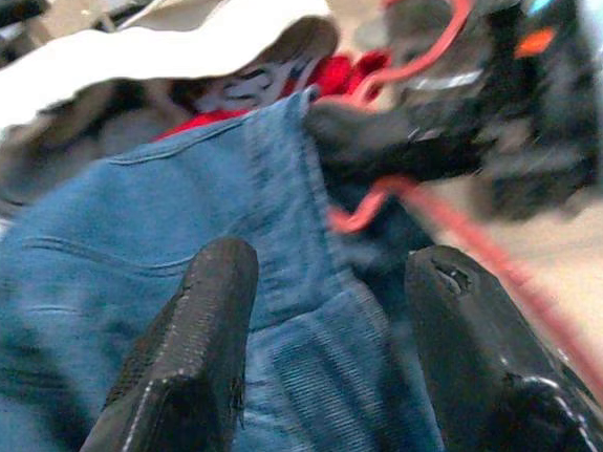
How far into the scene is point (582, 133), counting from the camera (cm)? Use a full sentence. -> The camera sees point (582, 133) at a depth of 13.3 centimeters.
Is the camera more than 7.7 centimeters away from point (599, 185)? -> yes
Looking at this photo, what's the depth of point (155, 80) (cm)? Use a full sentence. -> Point (155, 80) has a depth from the camera of 30.8 centimeters.
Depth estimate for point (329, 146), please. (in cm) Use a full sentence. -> The distance from the camera to point (329, 146) is 18.8 centimeters.
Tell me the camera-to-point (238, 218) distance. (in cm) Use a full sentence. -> Along the camera's viewing axis, point (238, 218) is 19.8 centimeters out.
